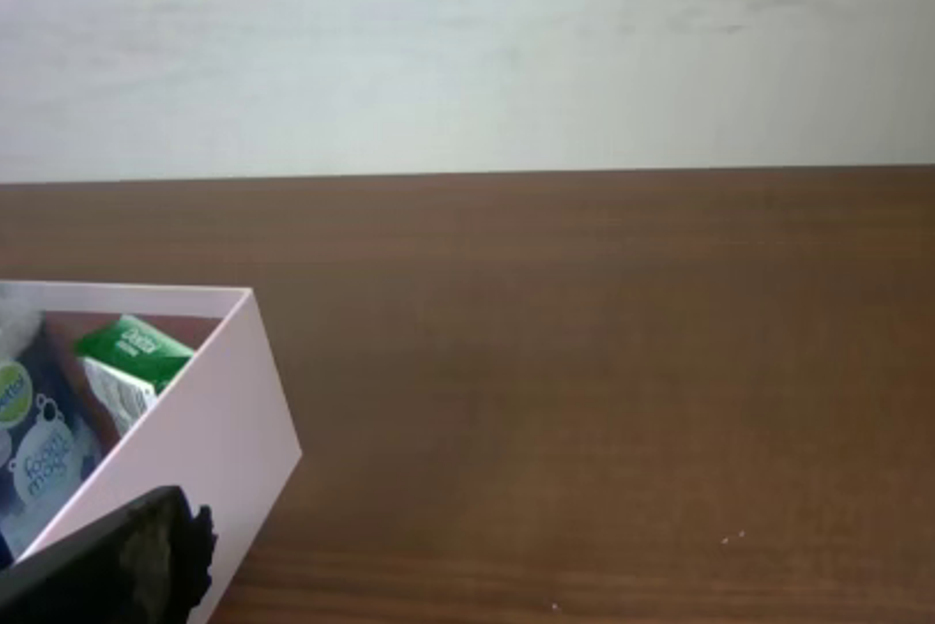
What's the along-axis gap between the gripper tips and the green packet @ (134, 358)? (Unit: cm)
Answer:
~16.0 centimetres
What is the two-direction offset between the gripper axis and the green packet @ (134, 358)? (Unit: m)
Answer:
left 0.156 metres, down 0.078 metres
